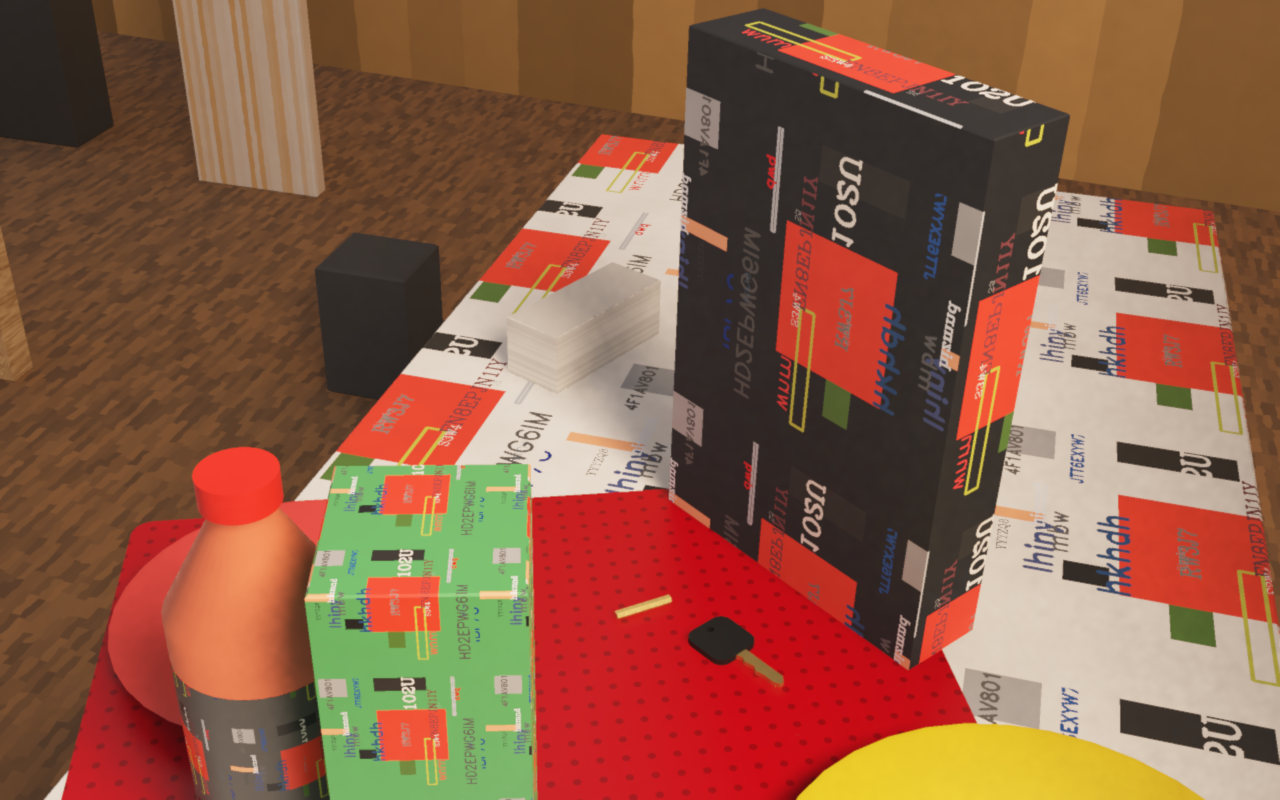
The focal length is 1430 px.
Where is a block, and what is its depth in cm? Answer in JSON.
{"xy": [583, 326], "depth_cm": 92.3}
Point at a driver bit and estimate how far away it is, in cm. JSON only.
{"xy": [642, 607], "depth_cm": 74.1}
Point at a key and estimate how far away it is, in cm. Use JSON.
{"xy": [730, 647], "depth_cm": 71.6}
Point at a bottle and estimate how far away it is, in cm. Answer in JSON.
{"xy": [246, 639], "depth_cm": 50.9}
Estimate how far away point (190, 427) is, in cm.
205.8
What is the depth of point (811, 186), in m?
0.652
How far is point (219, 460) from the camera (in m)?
0.512
